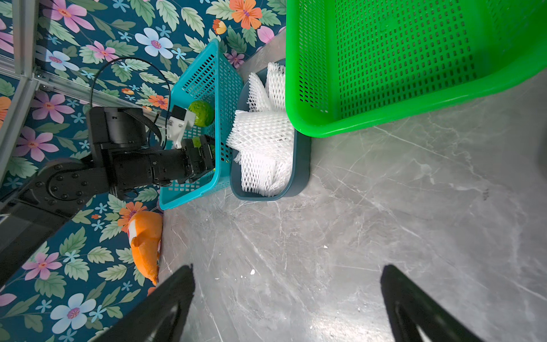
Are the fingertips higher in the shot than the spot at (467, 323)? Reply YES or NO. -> YES.
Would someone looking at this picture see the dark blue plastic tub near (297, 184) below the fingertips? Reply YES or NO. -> NO.
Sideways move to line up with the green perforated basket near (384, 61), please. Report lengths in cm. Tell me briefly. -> Something like 15.6 centimeters right.
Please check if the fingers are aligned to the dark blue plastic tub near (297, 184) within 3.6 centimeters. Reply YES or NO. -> NO
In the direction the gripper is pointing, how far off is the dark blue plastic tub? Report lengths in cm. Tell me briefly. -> Roughly 21.6 centimeters ahead of the tips.
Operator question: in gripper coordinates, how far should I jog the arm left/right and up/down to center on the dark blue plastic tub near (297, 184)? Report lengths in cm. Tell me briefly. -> Go 2.3 centimeters right and 8.2 centimeters down.
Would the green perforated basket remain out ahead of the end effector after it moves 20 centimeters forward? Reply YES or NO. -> YES
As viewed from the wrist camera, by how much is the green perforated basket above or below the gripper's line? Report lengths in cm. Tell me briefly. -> Moving 9.2 centimeters up aligns it.
